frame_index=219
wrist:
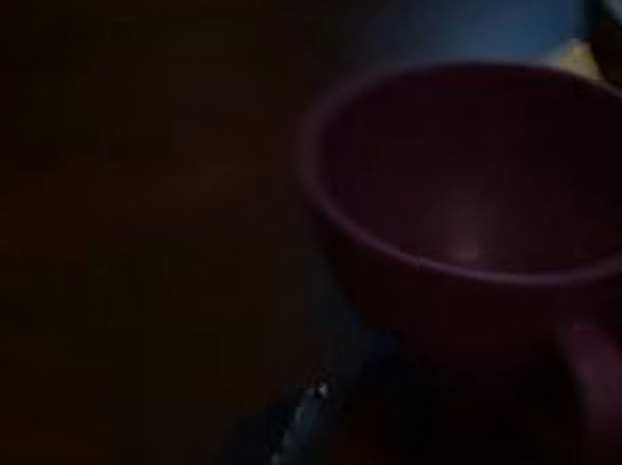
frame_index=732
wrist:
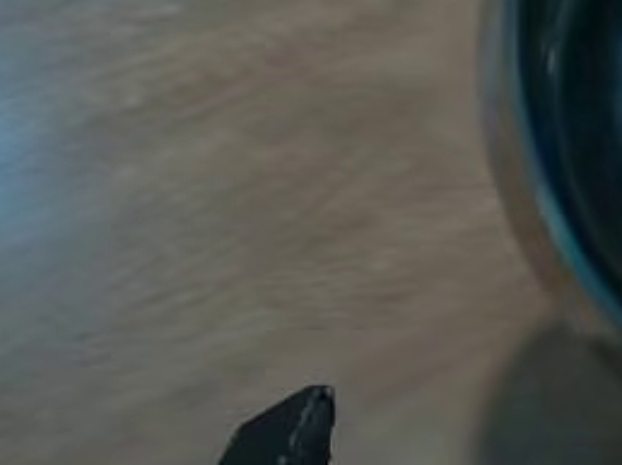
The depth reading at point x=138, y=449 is 9.5 in.
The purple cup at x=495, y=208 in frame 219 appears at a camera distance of 11.0 in.
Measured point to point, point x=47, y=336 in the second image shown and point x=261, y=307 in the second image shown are 2.3 in apart.
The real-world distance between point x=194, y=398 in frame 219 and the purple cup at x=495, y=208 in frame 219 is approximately 3.9 in.
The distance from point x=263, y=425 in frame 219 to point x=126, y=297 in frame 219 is 8.4 in.
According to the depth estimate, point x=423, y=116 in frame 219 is 10.9 in from the camera.
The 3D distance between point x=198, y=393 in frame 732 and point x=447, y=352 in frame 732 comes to 2.6 in.
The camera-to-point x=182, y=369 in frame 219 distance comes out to 10.9 in.
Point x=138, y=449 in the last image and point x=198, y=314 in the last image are 1.9 in apart.
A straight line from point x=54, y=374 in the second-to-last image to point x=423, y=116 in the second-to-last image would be 4.9 in long.
